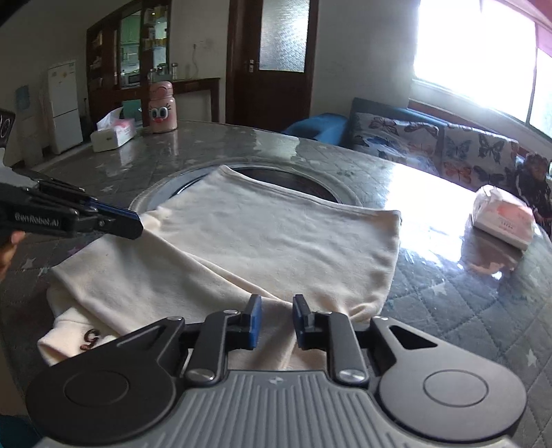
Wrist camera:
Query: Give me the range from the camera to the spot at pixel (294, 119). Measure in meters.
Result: Approximately 2.157 meters.
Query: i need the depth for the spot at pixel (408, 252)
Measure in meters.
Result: About 0.267 meters.
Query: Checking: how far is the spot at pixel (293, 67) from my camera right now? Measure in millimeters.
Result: It's roughly 2040 millimeters from the lens.
